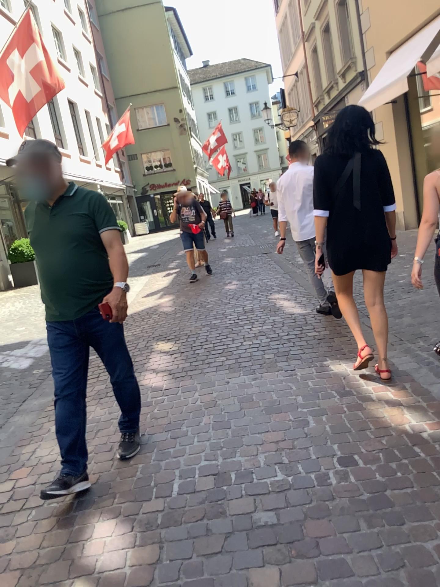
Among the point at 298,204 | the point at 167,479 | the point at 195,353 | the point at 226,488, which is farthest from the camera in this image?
the point at 298,204

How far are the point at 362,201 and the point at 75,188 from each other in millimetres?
1664

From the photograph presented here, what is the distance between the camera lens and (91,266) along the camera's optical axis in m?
2.41

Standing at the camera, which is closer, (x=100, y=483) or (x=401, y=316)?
(x=100, y=483)

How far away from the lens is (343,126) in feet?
9.57

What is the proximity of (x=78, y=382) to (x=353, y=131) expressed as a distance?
213 cm

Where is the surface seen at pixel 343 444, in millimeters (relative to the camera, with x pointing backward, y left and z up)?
(-2426, -613, -763)

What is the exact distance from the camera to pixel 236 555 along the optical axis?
1.78m

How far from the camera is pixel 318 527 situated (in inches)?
73.3

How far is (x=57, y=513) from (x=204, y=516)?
72cm

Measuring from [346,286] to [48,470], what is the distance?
2.24 meters

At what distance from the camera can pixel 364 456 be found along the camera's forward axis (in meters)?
2.30

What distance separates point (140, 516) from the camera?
6.91 feet

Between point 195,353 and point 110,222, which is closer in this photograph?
point 110,222

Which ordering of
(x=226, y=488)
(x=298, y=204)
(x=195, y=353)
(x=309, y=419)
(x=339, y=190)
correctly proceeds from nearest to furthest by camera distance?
(x=226, y=488) → (x=309, y=419) → (x=339, y=190) → (x=195, y=353) → (x=298, y=204)

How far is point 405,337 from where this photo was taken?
12.7 feet

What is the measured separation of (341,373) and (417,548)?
170cm

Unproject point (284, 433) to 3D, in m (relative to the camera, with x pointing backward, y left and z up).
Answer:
(-2.63, -0.34, -0.76)

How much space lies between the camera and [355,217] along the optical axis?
117 inches

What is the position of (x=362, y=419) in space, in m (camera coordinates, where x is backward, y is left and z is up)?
(-2.66, -0.77, -0.70)

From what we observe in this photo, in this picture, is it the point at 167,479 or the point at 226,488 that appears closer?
the point at 226,488

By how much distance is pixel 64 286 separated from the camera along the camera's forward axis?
2359mm

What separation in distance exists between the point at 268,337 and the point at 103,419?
1.85 metres
